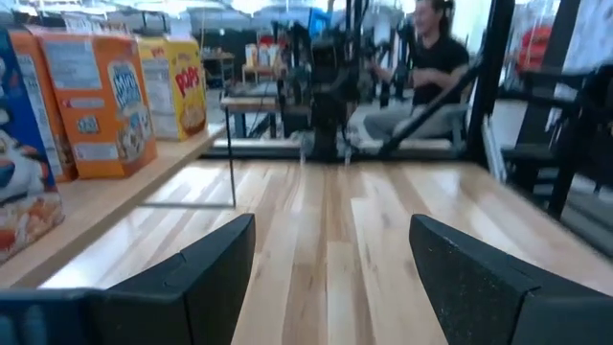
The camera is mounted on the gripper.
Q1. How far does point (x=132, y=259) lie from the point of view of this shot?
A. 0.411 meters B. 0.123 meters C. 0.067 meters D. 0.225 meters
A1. A. 0.411 meters

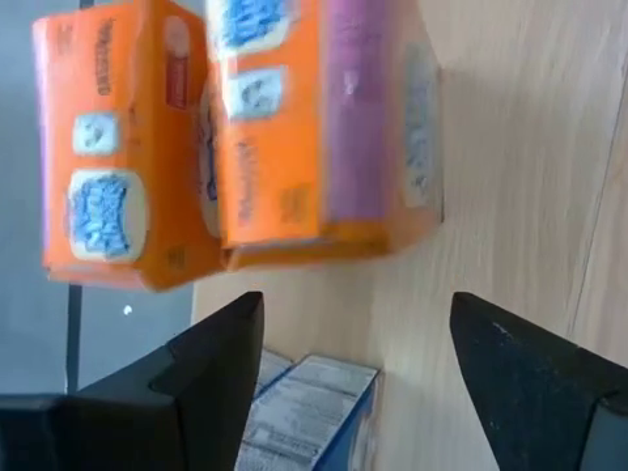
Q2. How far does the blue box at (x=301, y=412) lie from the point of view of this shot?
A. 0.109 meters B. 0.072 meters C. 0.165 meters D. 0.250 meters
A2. C. 0.165 meters

